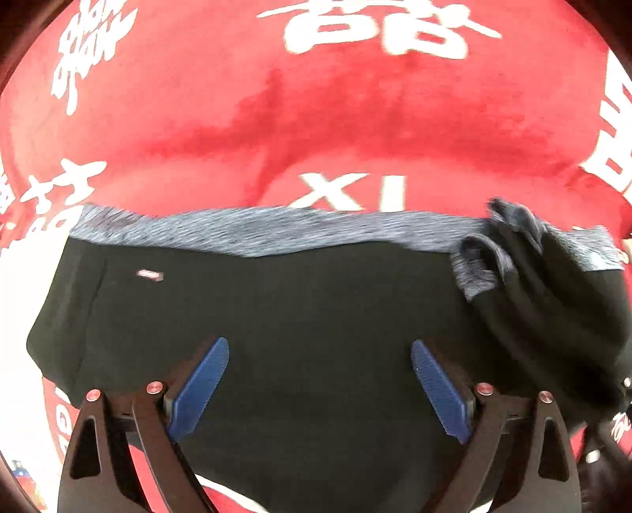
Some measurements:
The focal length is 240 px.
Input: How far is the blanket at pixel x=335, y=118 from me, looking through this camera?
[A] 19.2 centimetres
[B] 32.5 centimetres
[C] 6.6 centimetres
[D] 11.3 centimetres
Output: A
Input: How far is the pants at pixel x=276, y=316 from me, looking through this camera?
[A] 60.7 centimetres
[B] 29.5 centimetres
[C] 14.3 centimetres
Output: C
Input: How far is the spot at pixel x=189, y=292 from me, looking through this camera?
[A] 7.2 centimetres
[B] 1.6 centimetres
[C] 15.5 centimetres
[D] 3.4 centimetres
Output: C
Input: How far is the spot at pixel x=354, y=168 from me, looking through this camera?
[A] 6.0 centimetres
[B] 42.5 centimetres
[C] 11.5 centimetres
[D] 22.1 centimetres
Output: D
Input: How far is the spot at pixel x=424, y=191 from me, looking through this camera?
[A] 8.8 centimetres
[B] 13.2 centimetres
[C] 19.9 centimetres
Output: C
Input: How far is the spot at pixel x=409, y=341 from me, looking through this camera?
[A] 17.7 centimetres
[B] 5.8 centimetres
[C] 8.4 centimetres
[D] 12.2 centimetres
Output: D
